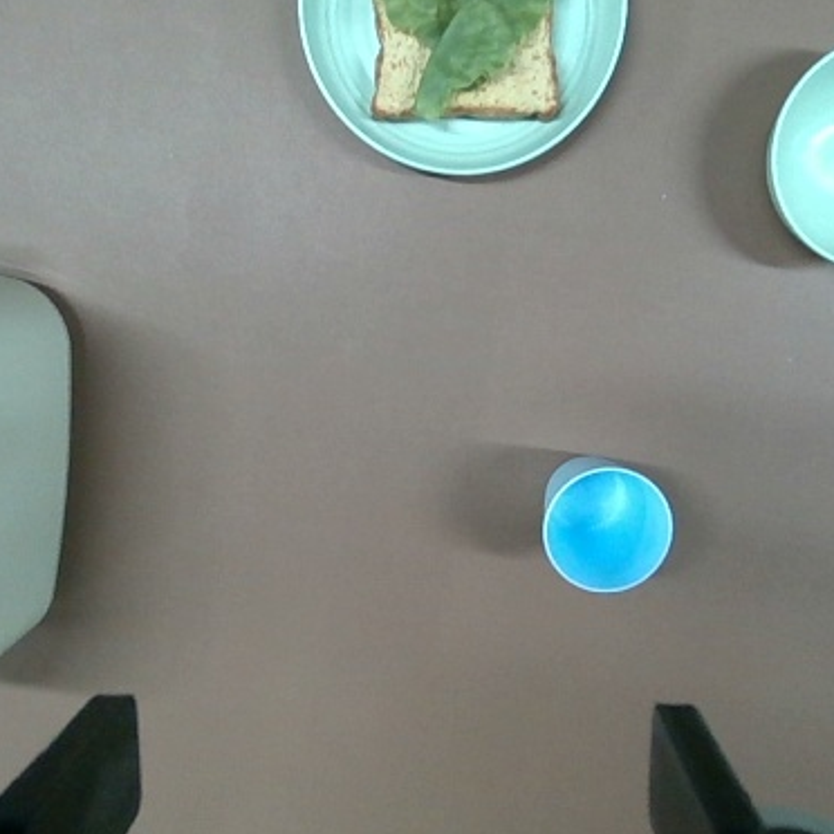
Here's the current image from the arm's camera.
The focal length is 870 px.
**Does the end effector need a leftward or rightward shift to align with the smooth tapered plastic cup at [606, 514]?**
right

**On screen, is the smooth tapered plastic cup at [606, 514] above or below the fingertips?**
above

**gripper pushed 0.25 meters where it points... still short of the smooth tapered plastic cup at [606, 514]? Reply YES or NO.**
YES

